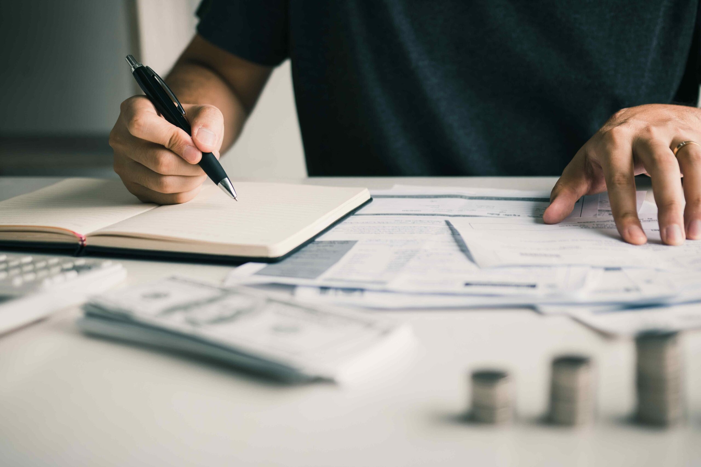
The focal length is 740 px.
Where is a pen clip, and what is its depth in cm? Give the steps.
Position in the image: (167, 90)
Edges: (149, 66), (184, 114)
Span in the image = √((184 − 149)² + (114 − 66)²) = 59 px
Actual span ≈ 4.5 cm
Distance from the camera = focal length × actual span / span in the image = 740 × 4.5 / 59 = 56.4 cm
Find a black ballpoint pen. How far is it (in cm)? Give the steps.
Position in the image: (177, 118)
Edges: (129, 55), (237, 199)
Span in the image = √((237 − 129)² + (199 − 55)²) = 180 px
Actual span ≈ 13.3 cm
Distance from the camera = focal length × actual span / span in the image = 740 × 13.3 / 180 = 54.7 cm
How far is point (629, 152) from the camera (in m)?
0.489
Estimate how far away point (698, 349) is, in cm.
33.2
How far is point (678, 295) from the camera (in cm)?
36.2
